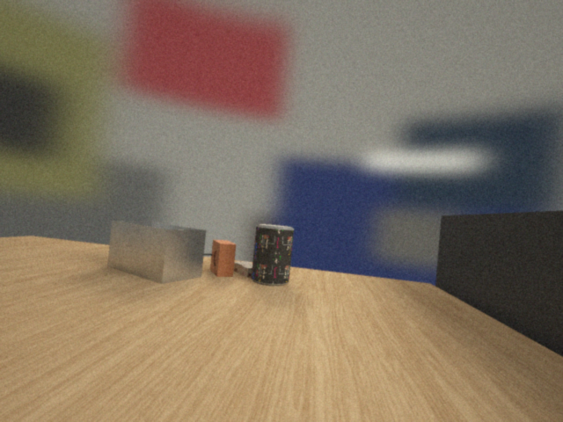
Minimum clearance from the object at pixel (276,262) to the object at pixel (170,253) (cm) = 9
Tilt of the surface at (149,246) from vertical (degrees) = 0
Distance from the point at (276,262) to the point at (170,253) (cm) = 18
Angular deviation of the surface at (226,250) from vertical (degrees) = 0
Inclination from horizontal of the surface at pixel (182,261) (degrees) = 90
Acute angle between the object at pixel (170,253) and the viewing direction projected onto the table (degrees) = 59
